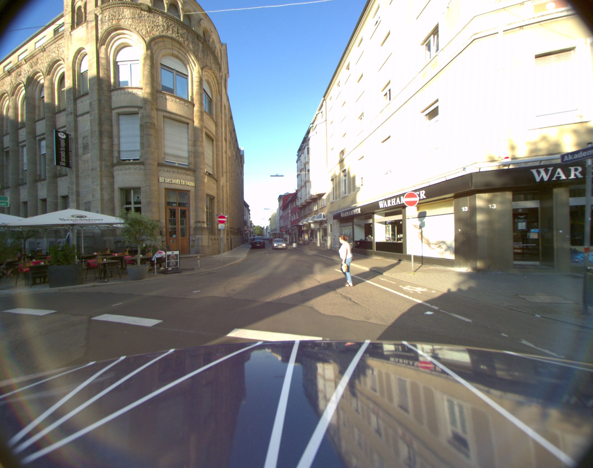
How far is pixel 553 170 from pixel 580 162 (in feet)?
1.08

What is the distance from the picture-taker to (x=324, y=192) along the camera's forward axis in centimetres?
2459

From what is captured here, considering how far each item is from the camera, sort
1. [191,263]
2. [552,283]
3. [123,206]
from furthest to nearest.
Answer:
[123,206], [191,263], [552,283]

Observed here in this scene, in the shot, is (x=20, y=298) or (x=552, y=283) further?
(x=20, y=298)

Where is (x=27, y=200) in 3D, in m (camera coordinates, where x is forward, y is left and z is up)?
(19.97, 25.89, 3.47)

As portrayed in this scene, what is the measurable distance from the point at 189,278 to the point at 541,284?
13064 millimetres

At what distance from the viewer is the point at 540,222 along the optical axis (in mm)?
7429

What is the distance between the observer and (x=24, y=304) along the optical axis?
6222mm

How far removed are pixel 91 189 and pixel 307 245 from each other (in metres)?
23.5

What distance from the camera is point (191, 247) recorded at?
1589cm

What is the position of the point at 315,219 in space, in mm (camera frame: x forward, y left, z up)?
(24813, -2111, 1953)

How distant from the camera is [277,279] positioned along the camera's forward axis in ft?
27.5

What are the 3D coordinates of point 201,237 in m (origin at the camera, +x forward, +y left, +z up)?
(16.82, 7.77, -0.08)

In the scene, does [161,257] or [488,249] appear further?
[161,257]

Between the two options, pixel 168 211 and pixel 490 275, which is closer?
pixel 490 275

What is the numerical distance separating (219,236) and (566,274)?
69.1 ft

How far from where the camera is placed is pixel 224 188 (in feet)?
68.3

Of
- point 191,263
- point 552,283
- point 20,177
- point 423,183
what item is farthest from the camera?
point 20,177

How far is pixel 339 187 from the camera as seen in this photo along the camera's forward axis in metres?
20.7

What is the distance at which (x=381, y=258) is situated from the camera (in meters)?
13.6

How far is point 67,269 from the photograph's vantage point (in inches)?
309

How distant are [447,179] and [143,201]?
18.3m

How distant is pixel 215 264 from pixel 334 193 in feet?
46.8
